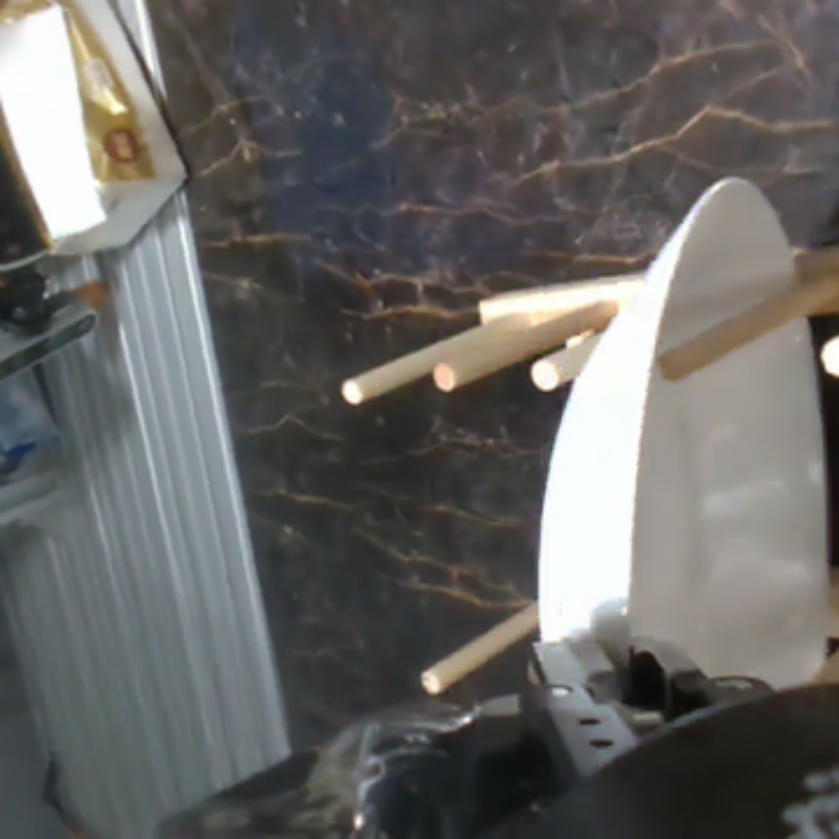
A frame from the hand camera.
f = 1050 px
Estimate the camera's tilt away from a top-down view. About 51°
